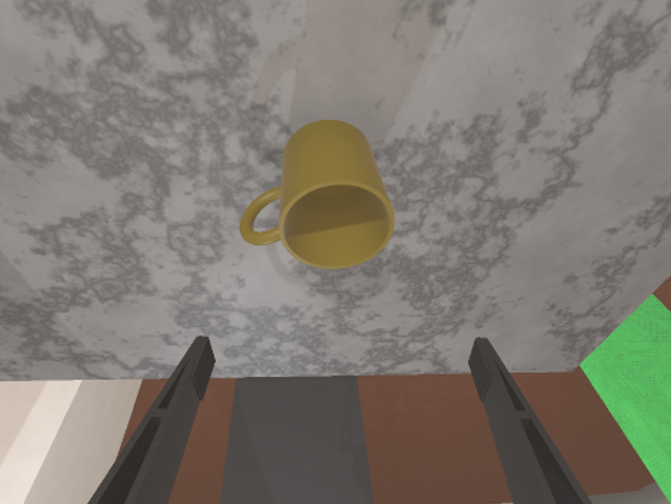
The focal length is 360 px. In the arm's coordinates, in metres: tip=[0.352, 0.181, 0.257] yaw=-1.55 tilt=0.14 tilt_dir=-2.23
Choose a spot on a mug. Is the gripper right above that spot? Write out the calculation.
Mug: pixel (327, 212)
Where the gripper would land: (317, 128)
Gap right in the picture ~ 0.005 m
Gap up in the picture ~ -0.067 m
Picture right, in the arm's axes = (cos(yaw), sin(yaw)) = (cos(-1.55), sin(-1.55)) = (0.021, -1.000)
Picture up, in the arm's axes = (-sin(yaw), cos(yaw)) = (1.000, 0.021)
Move = gap right * picture right + gap up * picture up = 0.005 * (0.021, -1.000) + (-0.067) * (1.000, 0.021) = (-0.067, -0.006) m
Goal = tip + move = (0.352, 0.181) + (-0.067, -0.006) = (0.285, 0.175) m
Length of the move = sqrt((-0.067)**2 + (-0.006)**2) = 0.067 m
Lined up (within 0.02 m)? 0.067 >= 0.02, so no
